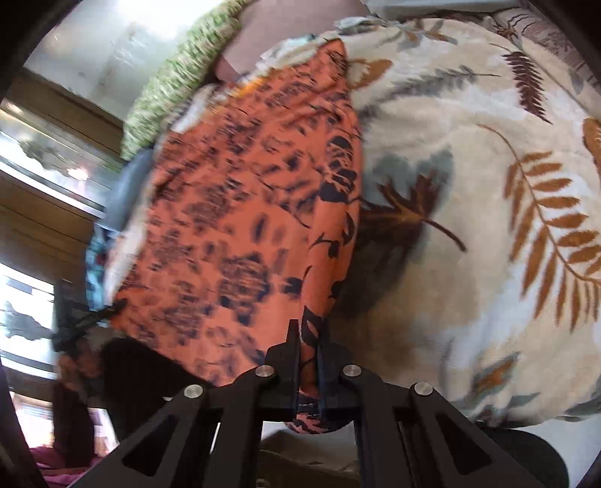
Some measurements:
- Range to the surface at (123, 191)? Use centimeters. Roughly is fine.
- About 57 cm from the camera.
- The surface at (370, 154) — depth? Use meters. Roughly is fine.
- Roughly 0.20 m.
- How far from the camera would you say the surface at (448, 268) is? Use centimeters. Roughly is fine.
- I'd say 14 cm.
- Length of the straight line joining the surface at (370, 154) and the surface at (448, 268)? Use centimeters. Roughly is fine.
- Just about 13 cm.
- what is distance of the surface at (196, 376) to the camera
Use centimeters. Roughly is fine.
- I'd say 23 cm.
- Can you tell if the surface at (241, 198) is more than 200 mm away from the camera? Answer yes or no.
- Yes
